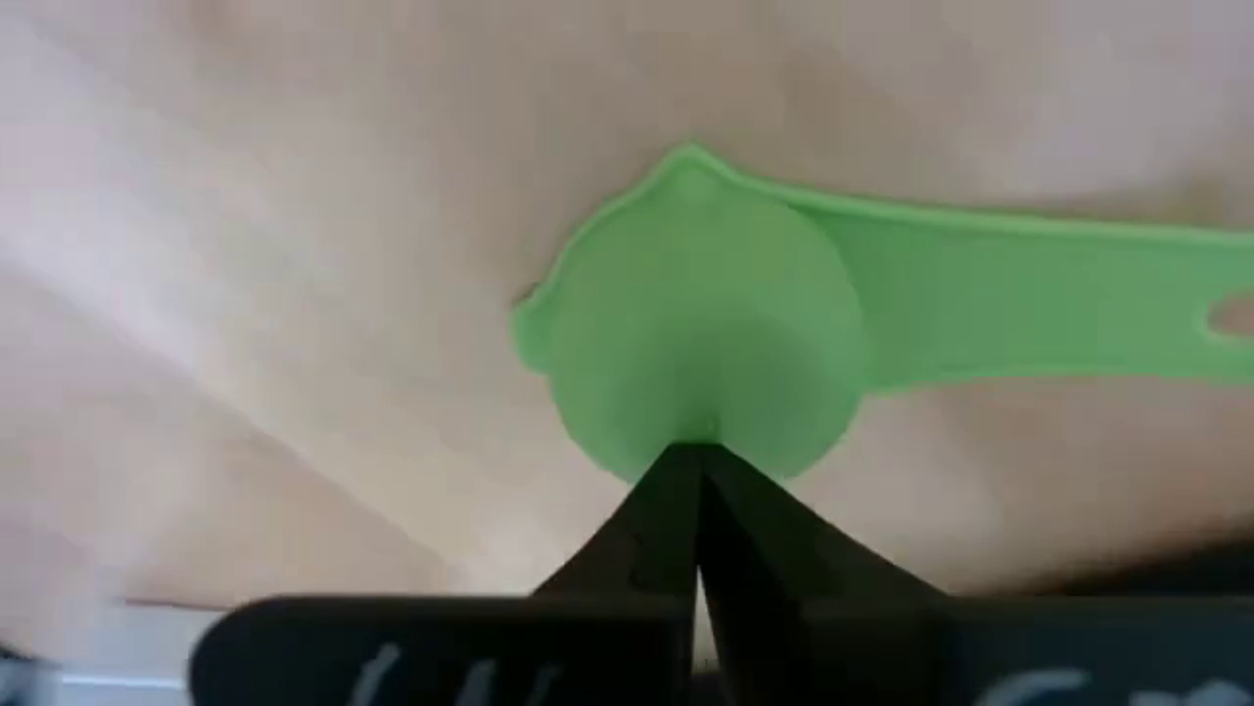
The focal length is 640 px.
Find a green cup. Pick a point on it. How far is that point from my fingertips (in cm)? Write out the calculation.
Where the fingertips would meet: pixel (689, 466), depth ≈ 10.9 cm
Green cup: pixel (708, 344), depth ≈ 10.6 cm
Forward = object depth − fingertip depth = 10.6 − 10.9 = -0.3 cm
Right of the fingertips ≈ 0.3 cm
Down from the fingertips ≈ -2.1 cm
Distance = √(forward² + right² + down²) = √((-0.3)² + 0.3² + (-2.1)²) = 2.1 cm
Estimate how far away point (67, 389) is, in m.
0.13
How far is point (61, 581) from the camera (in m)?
0.18
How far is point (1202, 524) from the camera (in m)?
0.15
